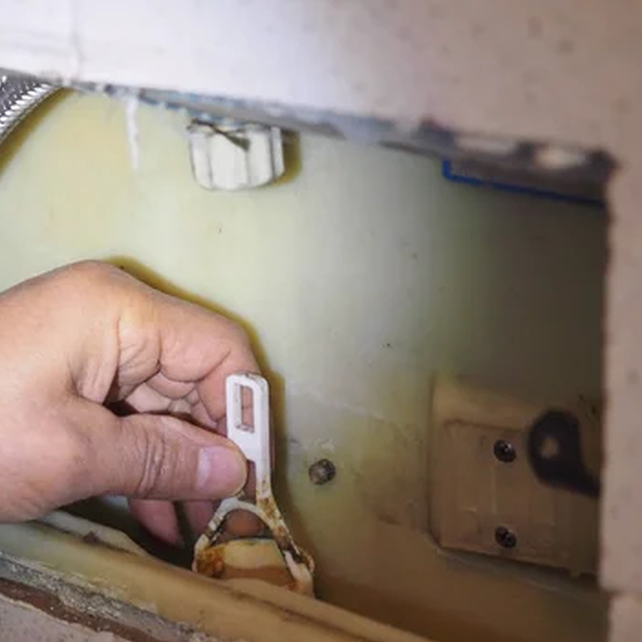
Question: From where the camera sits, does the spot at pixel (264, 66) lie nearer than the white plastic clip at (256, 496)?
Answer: Yep.

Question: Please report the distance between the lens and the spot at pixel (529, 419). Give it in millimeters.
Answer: I'd estimate 646 millimeters.

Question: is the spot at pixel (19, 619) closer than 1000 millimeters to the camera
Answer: Yep.

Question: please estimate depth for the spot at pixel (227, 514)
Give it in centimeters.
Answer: About 70.7 centimeters.

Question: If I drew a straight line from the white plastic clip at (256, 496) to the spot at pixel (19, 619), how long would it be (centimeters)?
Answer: Straight line: 10.3 centimeters.

